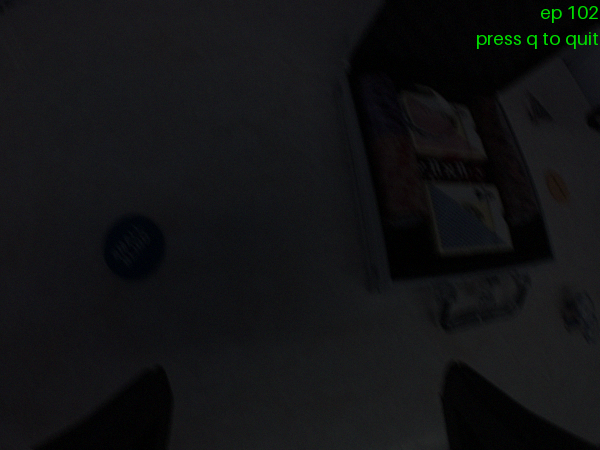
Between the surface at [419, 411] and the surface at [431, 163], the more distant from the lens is the surface at [431, 163].
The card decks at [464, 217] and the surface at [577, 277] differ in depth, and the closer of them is the card decks at [464, 217].
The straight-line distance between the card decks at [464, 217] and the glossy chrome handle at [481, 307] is 7.8 cm.
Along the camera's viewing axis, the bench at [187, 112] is 27.3 cm out.
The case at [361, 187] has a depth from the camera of 25.8 cm.
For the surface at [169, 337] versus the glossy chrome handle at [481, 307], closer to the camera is the surface at [169, 337].
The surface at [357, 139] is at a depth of 26.4 cm.
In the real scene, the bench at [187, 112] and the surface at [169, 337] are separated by 18.9 cm, point to point.
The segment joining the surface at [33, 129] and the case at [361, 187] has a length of 31.2 cm.
